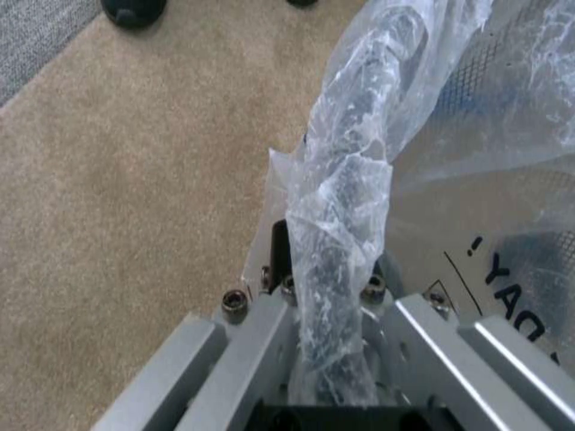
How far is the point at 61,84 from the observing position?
15.49 inches

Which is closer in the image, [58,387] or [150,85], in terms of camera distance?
[58,387]

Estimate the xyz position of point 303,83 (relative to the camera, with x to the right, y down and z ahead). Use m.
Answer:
(0.026, -0.170, 0.492)

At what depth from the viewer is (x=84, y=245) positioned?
33.0 centimetres

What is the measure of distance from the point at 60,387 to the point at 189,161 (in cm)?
23.1

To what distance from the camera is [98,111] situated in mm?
392

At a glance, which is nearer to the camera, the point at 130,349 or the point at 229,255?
the point at 130,349

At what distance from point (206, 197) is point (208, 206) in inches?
0.41

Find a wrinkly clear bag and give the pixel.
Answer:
(353,179)

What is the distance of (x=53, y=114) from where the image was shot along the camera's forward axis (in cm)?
37.6

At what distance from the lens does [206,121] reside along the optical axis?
0.424 m

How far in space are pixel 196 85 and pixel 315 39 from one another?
0.766 feet

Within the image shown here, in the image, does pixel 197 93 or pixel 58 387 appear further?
pixel 197 93

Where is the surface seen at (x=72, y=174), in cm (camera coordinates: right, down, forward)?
(-26.5, -4.1, 35.5)

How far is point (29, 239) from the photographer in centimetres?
32.0

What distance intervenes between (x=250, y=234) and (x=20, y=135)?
0.976 ft

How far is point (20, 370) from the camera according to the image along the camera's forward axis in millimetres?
280

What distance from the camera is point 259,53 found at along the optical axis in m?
0.493
